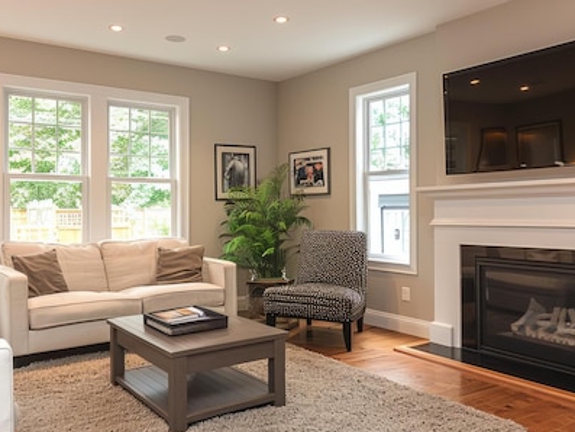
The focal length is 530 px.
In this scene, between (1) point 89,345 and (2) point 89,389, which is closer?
(2) point 89,389

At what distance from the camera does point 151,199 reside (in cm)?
532

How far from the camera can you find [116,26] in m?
4.18

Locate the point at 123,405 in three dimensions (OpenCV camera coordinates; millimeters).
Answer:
(-881, 1016, 2830)

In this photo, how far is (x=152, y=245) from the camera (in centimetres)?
477

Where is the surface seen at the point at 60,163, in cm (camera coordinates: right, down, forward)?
(-208, -48, 481)

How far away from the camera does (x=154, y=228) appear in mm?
5348

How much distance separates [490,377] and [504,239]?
0.94 meters

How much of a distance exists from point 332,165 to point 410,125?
1.05 m

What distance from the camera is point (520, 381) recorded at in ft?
10.7

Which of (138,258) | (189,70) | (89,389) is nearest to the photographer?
(89,389)

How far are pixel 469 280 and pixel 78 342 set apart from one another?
2.87m

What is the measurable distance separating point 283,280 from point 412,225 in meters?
1.33

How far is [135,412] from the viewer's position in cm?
273

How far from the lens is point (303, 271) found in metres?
4.83

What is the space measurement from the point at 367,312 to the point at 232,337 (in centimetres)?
254

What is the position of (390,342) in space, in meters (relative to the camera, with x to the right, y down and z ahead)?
(0.83, 1.03, 4.34)

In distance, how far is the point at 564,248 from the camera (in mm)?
3378

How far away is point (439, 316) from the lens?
420 centimetres

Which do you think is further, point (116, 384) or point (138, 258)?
point (138, 258)

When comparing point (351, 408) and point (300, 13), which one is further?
point (300, 13)

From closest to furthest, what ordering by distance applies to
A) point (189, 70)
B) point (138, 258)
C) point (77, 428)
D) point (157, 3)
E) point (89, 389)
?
point (77, 428), point (89, 389), point (157, 3), point (138, 258), point (189, 70)

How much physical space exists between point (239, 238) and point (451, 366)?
2.40 metres
